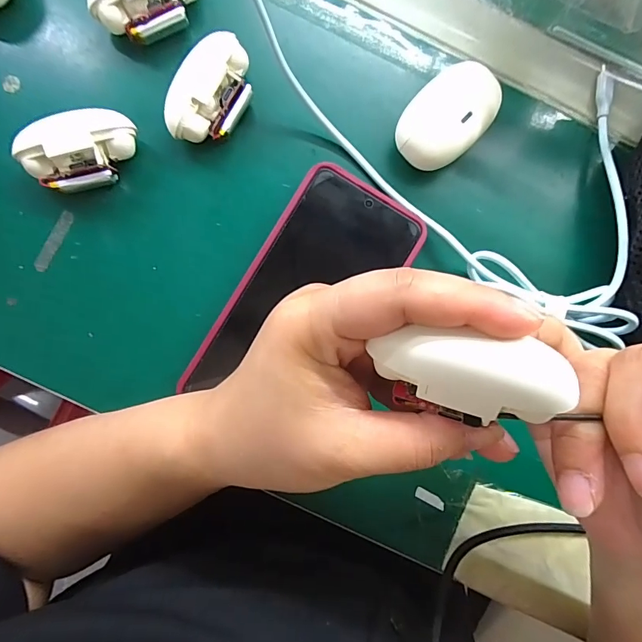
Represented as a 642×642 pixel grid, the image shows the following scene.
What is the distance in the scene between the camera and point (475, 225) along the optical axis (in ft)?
0.874

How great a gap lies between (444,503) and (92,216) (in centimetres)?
27.9

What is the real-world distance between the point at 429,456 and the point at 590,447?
0.055m

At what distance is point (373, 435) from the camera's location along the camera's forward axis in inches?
5.72

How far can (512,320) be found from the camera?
0.408ft

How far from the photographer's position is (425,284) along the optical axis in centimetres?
12.7

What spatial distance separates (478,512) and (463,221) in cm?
18.4

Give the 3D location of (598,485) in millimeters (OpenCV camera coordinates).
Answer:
(92, 55, 139)

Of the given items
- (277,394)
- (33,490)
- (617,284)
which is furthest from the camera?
(617,284)

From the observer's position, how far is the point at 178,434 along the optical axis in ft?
0.574

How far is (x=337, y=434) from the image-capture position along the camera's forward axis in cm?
14.5

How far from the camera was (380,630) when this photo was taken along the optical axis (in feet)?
0.684

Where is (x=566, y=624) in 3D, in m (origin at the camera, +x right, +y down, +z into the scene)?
(0.144, 0.178, 0.244)

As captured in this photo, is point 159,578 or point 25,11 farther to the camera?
point 25,11

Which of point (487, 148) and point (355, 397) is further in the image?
point (487, 148)

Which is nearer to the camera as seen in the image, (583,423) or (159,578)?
(583,423)

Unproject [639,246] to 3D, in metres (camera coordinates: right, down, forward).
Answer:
(0.184, -0.043, 0.240)

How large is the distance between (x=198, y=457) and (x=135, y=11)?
0.818 feet

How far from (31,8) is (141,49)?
2.81 inches

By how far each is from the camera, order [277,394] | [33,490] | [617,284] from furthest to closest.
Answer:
[617,284] → [33,490] → [277,394]

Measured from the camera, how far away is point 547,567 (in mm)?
258

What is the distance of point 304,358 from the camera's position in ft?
0.466

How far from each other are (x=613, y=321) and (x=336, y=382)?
7.96 inches
